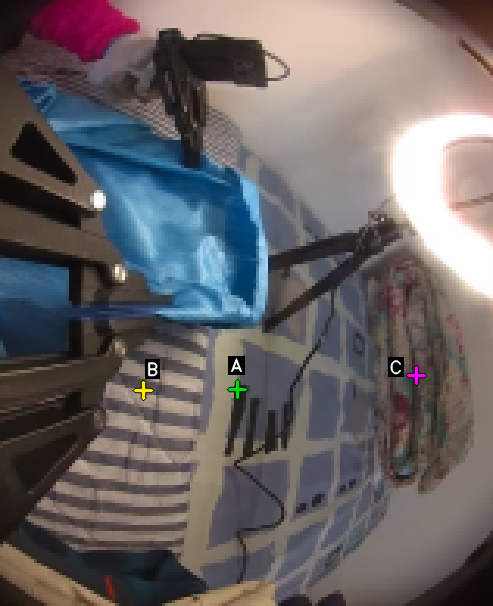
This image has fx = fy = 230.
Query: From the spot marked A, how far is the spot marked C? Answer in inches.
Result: ~23.9 in
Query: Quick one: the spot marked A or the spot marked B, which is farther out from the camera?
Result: the spot marked A
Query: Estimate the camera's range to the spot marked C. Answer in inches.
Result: ~20.0 in
